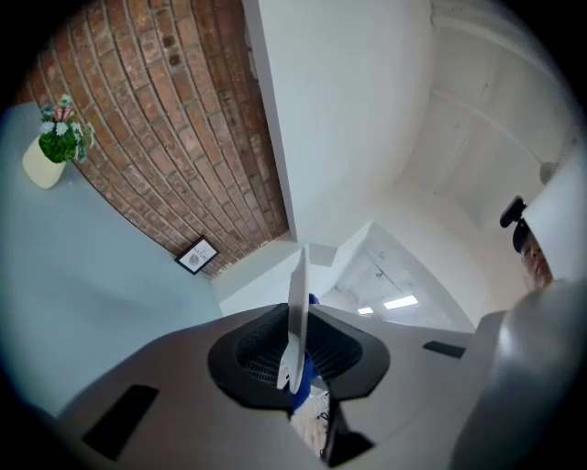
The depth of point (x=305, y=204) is 0.77 m.
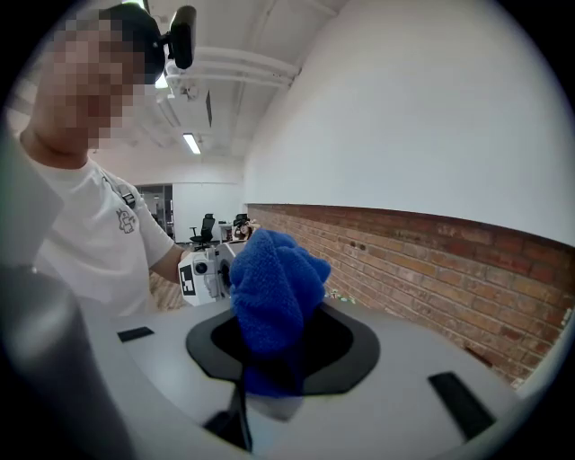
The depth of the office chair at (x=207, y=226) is 3.90 m.
